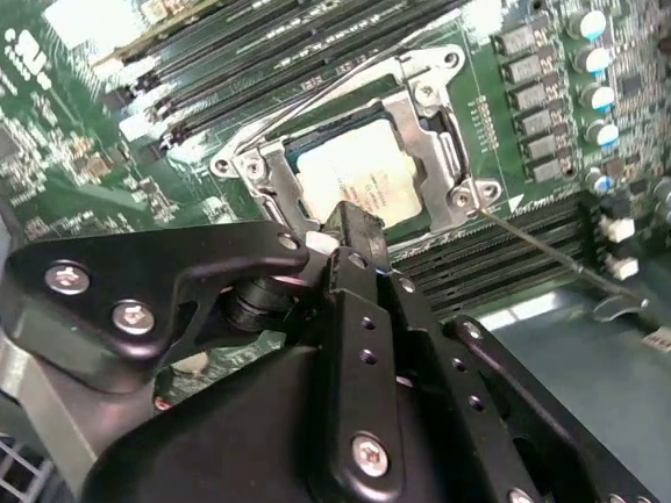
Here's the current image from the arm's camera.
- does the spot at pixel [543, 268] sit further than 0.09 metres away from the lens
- Yes
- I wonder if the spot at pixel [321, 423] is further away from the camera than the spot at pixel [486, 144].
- No
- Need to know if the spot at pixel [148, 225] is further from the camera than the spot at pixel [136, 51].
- Yes
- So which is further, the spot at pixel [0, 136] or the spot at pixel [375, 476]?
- The spot at pixel [0, 136]
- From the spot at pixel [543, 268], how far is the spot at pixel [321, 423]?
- 0.177 metres
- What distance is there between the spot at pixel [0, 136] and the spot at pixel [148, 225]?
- 0.064 metres
